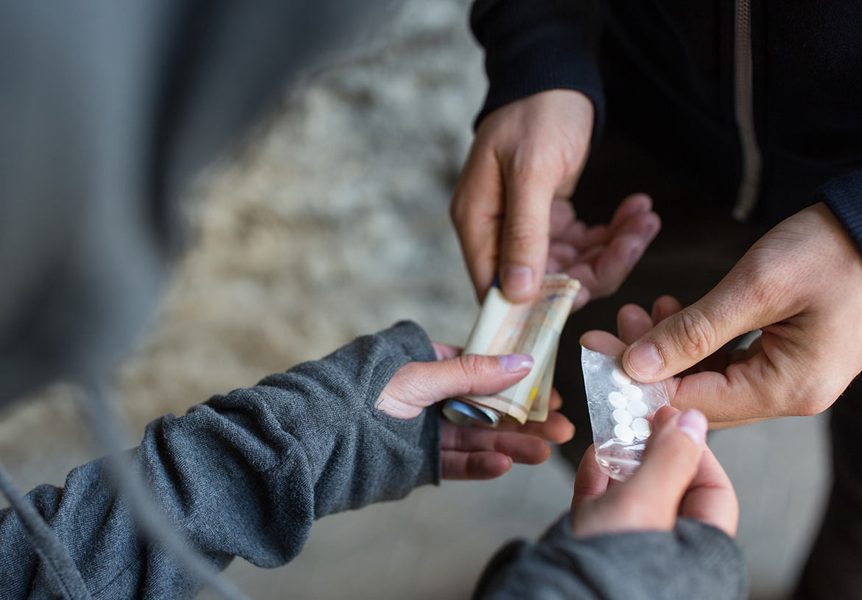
Give me the range from the camera to the rolled banknote @ (517, 339). I need it in cm. Round it.
43

I want to know how far the rolled banknote @ (517, 339) is from the pile of pills @ (628, 410). I need it in cm. Round it.
8

Determine whether the pile of pills @ (628, 410) or point (600, 35) is closer to the camera.
pile of pills @ (628, 410)

What's the camera's distance to the clear plastic bag @ (619, 412) (cm)? Round it.
36

Say the depth of point (63, 514). I need it in cm. Round it.
32

What's the z-distance of point (814, 105) from the camera (cm)? Round it.
38

So how far is the clear plastic bag @ (619, 412) from point (63, 514) (cm)? Round it.
22

What's the straight distance from point (814, 105) over to point (476, 201) (cm)? Round it.
17

